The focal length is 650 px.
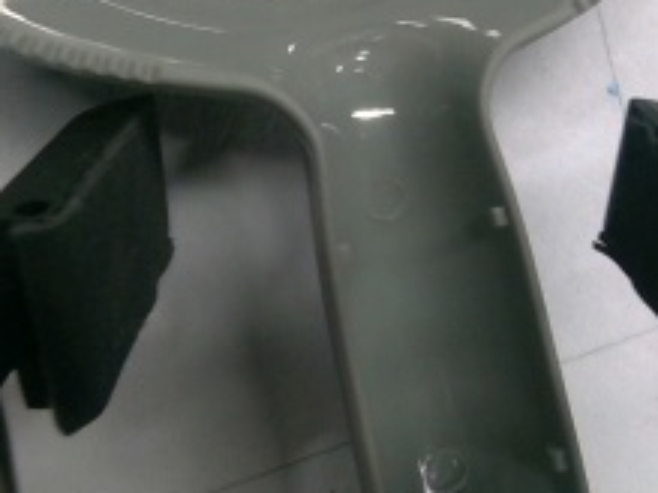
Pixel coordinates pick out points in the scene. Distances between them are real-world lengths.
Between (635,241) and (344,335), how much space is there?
46 millimetres

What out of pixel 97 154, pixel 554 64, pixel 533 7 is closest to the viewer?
pixel 97 154

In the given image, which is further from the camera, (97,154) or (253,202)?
(253,202)

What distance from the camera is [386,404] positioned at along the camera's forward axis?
90 millimetres

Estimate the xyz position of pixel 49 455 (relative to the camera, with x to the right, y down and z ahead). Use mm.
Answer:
(-44, 33, 106)

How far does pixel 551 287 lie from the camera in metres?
0.13

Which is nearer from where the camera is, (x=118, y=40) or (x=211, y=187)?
(x=118, y=40)

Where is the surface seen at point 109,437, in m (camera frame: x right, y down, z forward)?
(-0.035, 0.031, 0.109)

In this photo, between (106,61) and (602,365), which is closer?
(106,61)

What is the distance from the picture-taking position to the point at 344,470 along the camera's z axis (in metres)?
0.12

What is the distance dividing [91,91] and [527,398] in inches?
3.14

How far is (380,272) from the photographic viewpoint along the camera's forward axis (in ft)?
0.31

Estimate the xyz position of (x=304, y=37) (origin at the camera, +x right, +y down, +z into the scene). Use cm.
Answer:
(-0.4, -3.3, 10.1)

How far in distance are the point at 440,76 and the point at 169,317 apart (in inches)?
2.33

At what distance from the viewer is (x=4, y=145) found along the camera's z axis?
10.5 cm

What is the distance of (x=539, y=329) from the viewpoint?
0.09 metres

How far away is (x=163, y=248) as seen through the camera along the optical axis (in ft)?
0.30

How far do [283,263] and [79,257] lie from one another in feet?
0.16

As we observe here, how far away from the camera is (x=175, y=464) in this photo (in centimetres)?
11.1

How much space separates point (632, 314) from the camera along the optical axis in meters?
0.13

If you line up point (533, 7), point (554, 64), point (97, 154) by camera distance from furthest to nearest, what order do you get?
point (554, 64)
point (533, 7)
point (97, 154)

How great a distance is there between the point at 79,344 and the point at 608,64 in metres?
0.11
